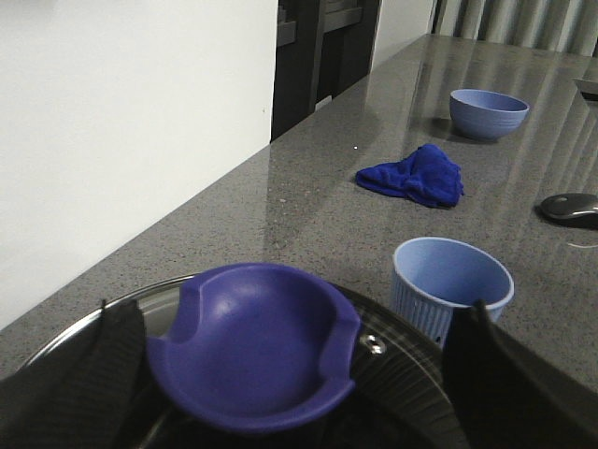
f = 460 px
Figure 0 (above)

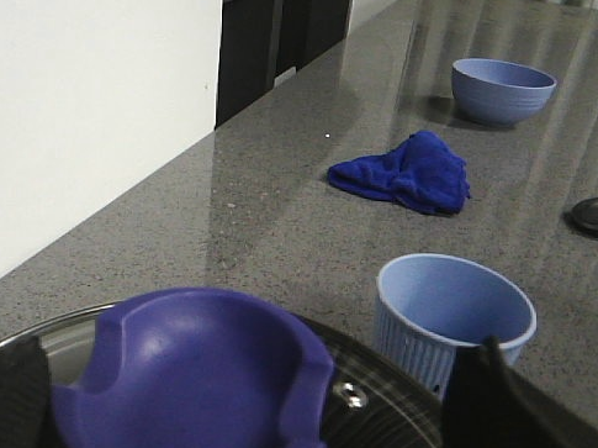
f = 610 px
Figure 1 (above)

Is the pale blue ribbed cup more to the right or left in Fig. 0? right
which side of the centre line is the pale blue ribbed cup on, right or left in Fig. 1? right
